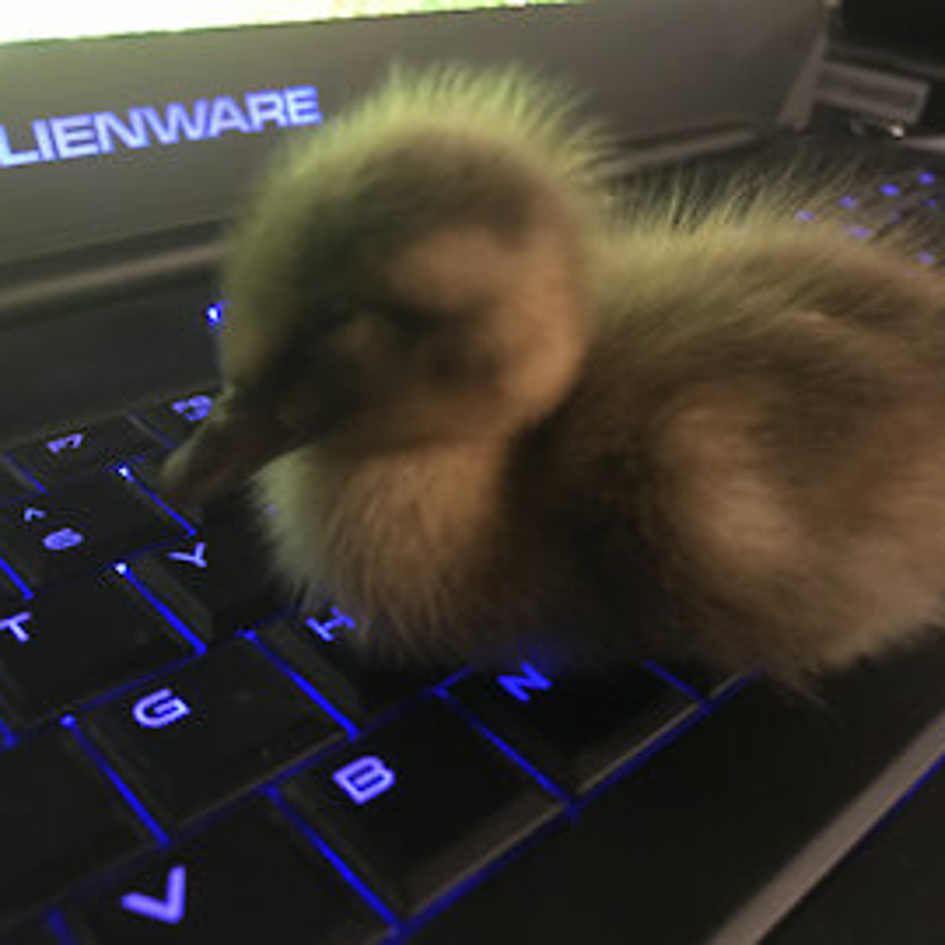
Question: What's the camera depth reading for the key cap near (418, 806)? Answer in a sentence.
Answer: The key cap near (418, 806) appears at a camera distance of 8.5 centimetres.

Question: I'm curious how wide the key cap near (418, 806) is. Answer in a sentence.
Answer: A grasp on the key cap near (418, 806) requires a jaw opening of about 1.4 centimetres.

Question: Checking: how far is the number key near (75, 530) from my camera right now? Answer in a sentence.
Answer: Seen from the camera, the number key near (75, 530) lies at a depth of 10.6 centimetres.

